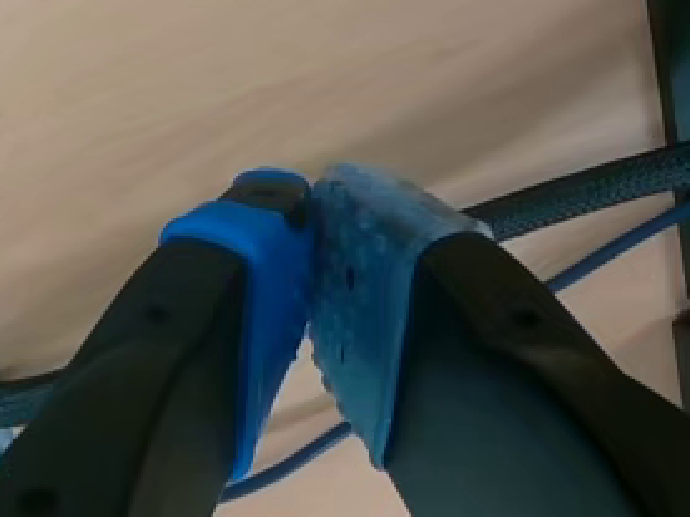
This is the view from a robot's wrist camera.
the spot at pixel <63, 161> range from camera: 29.4 centimetres
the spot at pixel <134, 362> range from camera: 8.5 centimetres
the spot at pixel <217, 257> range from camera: 10.4 centimetres
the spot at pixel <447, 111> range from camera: 31.9 centimetres
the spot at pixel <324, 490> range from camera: 35.6 centimetres
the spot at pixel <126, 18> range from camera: 28.4 centimetres
